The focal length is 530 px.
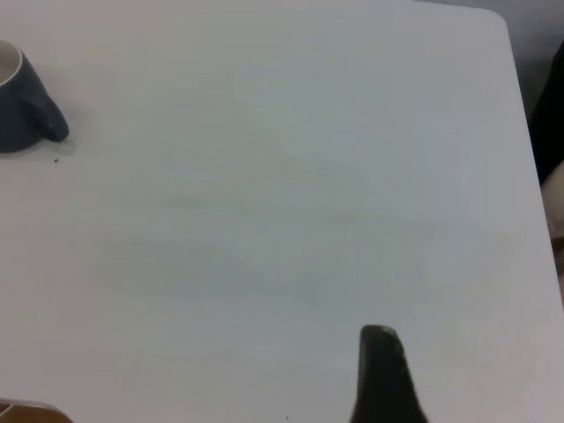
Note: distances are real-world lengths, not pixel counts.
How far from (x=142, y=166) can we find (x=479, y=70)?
0.422m

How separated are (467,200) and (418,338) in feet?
0.546

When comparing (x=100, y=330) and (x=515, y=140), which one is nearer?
(x=100, y=330)

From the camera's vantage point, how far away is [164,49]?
0.653 meters

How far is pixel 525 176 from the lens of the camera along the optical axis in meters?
0.582

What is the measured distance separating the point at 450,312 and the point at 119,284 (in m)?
0.306

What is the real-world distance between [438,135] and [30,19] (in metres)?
0.512

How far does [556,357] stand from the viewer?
18.92 inches

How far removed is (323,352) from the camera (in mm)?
471

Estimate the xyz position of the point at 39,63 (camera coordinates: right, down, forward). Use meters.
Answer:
(-0.277, -0.179, 0.631)

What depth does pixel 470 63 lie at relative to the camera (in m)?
0.670

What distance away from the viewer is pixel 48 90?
610 mm

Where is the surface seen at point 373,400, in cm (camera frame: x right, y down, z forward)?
(1.7, 3.2, 9.3)

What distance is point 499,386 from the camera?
465 millimetres

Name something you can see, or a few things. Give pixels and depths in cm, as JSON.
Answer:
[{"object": "grey cup", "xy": [22, 101], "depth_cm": 51.3}]

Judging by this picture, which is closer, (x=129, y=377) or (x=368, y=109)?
(x=129, y=377)

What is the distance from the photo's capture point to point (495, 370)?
47.1 centimetres

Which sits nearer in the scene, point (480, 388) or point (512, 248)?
point (480, 388)
